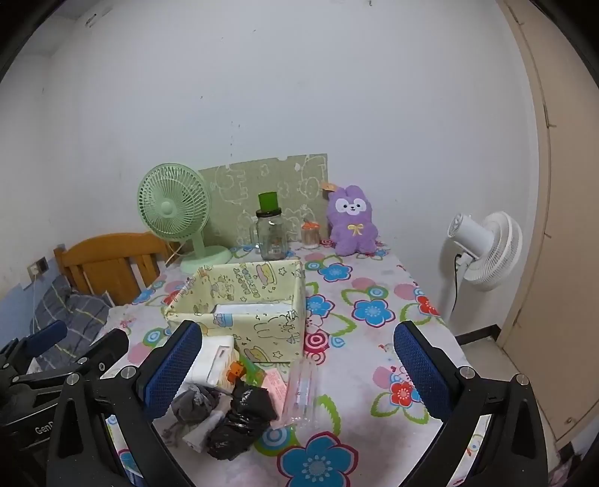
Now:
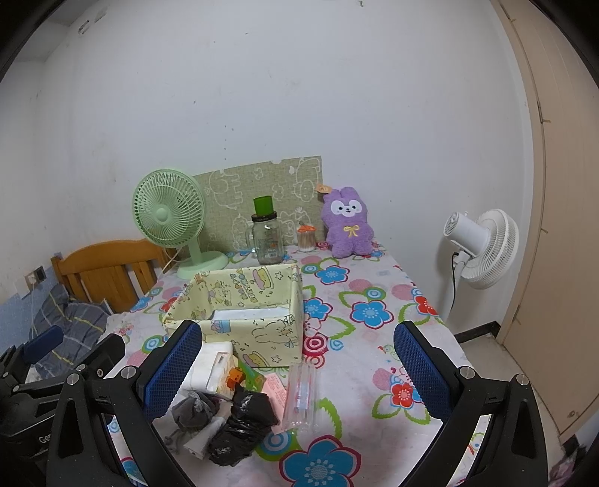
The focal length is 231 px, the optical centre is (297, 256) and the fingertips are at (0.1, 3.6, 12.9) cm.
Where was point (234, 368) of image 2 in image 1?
[236, 362]
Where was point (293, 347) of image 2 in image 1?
[294, 343]
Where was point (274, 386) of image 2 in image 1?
[274, 382]
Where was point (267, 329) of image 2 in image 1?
[269, 324]
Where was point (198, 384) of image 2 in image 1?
[199, 377]
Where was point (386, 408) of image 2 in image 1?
[386, 407]
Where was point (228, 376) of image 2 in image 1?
[228, 370]
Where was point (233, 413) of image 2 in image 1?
[232, 407]
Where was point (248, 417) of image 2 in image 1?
[248, 411]
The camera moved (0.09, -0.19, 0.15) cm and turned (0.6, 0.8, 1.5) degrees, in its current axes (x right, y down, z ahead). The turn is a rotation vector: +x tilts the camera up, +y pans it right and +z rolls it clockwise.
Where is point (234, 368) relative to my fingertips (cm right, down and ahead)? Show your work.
Same point in image 1: (236, 362)
Lens distortion: too large to triangulate
Depth ≈ 23.9 cm
Right of the camera ≈ -7.3 cm
Down from the camera ≈ 12.9 cm
From the fingertips = (right, down, depth) − fingertips = (-7.3, 12.9, 23.9) − (0.1, 3.6, 12.9) = (-7.4, 9.3, 11.0) cm
Between the fingers? no
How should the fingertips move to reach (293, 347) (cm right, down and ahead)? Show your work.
Same point in image 1: (294, 343)
Lens distortion: small
With the camera's turn undone = (294, 343) rotated by (-0.6, -0.8, -1.5) degrees = (293, 346)
Shift in y = 346 − 347 = -1 px, too small to triangulate
Depth ≈ 29.1 cm
Right of the camera ≈ -0.6 cm
Down from the camera ≈ 12.1 cm
From the fingertips = (right, down, depth) − fingertips = (-0.6, 12.1, 29.1) − (0.1, 3.6, 12.9) = (-0.7, 8.5, 16.2) cm
Between the fingers? no
